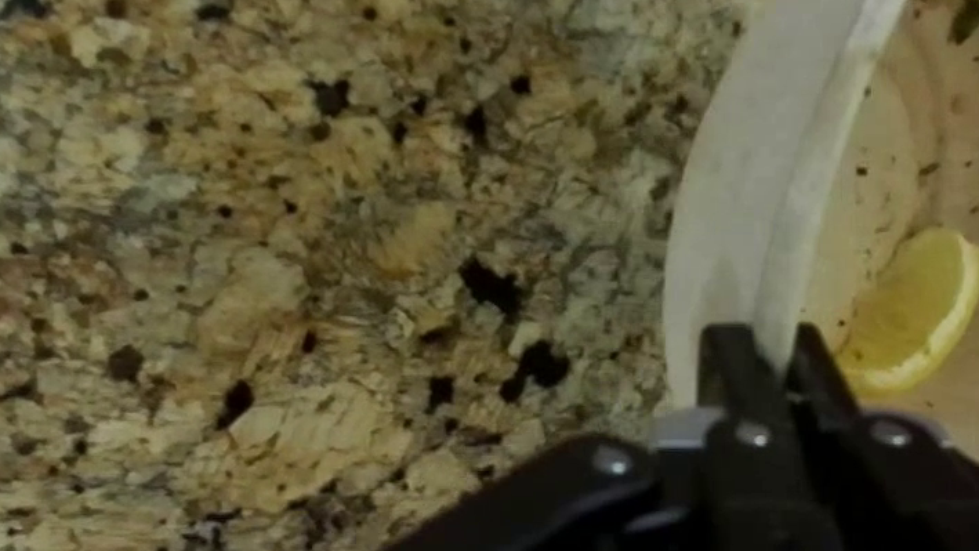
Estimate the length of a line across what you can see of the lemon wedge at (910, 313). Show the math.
Actual size ≈ 2.8 cm
Endpoints: (873, 285), (953, 347)
Apparent size = √((953 − 873)² + (347 − 285)²) = 101 px
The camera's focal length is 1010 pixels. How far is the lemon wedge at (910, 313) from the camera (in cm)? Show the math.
Distance from the camera = focal length × actual size / apparent size = 1010 × 2.8 / 101 = 28.0 cm
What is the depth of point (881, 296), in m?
0.287
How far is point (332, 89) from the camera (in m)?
0.285
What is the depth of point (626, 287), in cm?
37.0
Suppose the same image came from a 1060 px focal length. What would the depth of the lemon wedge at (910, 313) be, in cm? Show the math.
Distance from the camera = focal length × actual size / apparent size = 1060 × 2.8 / 101 = 29.4 cm
